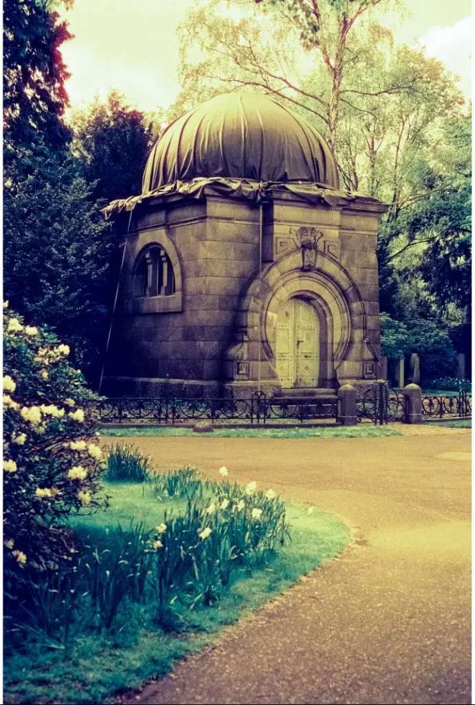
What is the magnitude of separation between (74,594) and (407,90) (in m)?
35.1

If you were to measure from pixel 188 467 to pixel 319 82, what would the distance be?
3044 cm

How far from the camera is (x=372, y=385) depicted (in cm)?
2408

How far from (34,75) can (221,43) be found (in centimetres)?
1330

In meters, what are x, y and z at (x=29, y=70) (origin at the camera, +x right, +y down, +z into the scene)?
(-5.08, -6.90, 21.59)

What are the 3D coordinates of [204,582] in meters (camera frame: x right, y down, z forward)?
(-0.26, 1.81, 6.93)

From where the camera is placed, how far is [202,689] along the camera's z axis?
5.17m

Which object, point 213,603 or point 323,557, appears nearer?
point 213,603

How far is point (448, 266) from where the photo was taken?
3638 centimetres

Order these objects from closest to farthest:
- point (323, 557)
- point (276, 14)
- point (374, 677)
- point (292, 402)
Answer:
point (374, 677) → point (323, 557) → point (292, 402) → point (276, 14)

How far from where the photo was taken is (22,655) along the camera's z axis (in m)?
5.73

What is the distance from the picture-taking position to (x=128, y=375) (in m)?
25.9

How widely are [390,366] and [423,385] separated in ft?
9.28

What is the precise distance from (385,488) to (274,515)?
3712 millimetres

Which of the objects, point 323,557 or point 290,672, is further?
point 323,557

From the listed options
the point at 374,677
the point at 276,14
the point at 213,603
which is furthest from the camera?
the point at 276,14

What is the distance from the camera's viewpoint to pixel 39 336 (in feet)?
26.2

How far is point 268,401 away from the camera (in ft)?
72.1

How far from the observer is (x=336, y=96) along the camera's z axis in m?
34.3

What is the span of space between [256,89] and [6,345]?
30621 millimetres

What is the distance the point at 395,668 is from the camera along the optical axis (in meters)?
5.46

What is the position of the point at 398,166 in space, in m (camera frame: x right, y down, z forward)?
(7.38, -8.48, 40.34)

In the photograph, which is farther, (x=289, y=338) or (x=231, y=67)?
(x=231, y=67)
